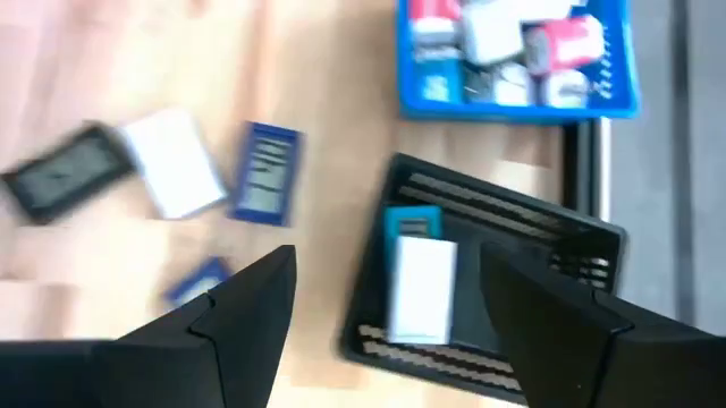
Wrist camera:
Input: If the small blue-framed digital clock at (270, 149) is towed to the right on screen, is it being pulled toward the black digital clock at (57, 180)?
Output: No.
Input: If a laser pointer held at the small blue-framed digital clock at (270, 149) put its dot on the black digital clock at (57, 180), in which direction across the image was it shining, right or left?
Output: Left.
